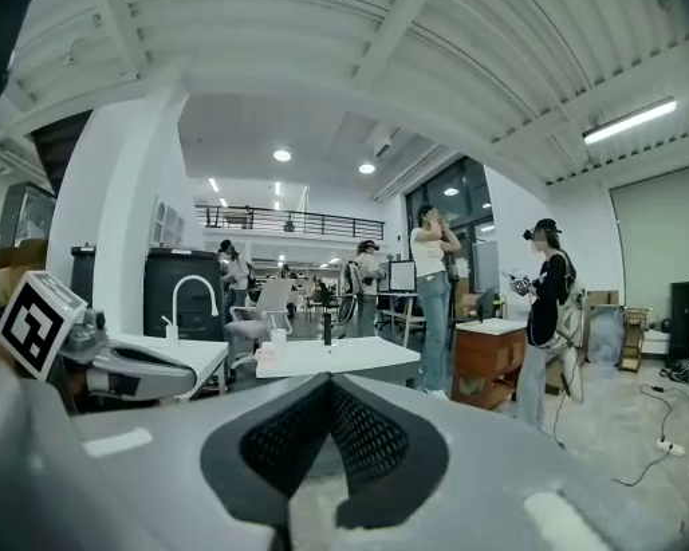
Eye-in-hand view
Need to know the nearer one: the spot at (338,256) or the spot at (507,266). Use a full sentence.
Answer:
Of the two, the spot at (338,256) and the spot at (507,266), the one nearest the camera is the spot at (507,266).
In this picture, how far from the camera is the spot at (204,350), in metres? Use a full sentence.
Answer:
The estimated depth of the spot at (204,350) from the camera is 0.72 metres.
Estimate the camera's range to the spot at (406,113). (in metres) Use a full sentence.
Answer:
The distance between the lens and the spot at (406,113) is 1.48 metres.
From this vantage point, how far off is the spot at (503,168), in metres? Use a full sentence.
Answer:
The estimated depth of the spot at (503,168) from the camera is 2.07 metres.
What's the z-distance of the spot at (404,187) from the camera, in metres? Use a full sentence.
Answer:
The picture puts the spot at (404,187) at a depth of 6.39 metres.
